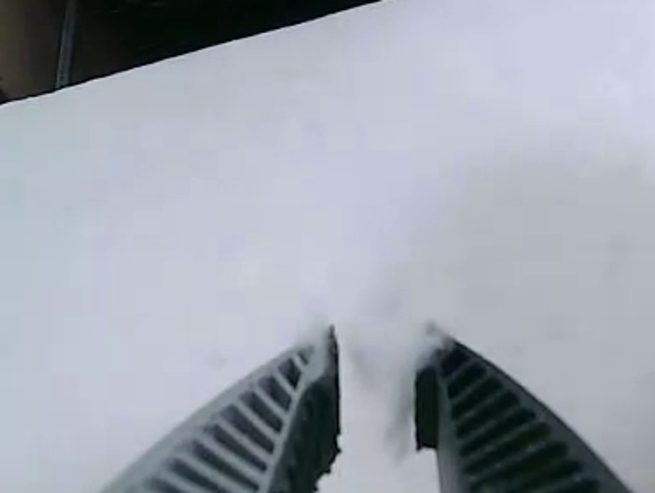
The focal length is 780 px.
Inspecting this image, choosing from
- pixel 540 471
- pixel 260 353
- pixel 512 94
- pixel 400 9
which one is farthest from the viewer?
pixel 400 9

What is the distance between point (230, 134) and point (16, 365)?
0.430 ft

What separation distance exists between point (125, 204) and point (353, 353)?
13.5 cm

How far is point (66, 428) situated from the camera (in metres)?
0.28

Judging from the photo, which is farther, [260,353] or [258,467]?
[260,353]

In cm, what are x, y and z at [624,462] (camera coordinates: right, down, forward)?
(8.7, 6.3, 22.6)

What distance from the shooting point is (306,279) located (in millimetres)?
297

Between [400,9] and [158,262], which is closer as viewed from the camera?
[158,262]

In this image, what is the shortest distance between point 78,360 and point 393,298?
0.12 m

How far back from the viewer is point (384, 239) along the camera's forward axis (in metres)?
0.30

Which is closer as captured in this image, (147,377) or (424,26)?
(147,377)

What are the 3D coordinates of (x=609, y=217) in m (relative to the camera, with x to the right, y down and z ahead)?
(0.103, -0.011, 0.280)

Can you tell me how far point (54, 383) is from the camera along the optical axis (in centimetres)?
29.8

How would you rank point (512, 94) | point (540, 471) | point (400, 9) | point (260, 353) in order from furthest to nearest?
point (400, 9)
point (512, 94)
point (260, 353)
point (540, 471)

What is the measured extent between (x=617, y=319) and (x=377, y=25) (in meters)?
0.20

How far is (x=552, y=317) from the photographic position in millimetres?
261

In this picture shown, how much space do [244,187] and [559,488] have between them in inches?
9.96

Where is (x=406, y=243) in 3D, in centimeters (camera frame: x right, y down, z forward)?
(3.0, -0.1, 29.6)

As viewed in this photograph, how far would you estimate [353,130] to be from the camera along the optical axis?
0.34m

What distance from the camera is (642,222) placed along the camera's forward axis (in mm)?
274

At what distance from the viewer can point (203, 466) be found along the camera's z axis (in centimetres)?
10.4

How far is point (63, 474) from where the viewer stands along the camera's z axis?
272 millimetres

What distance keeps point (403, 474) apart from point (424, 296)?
2.56 inches
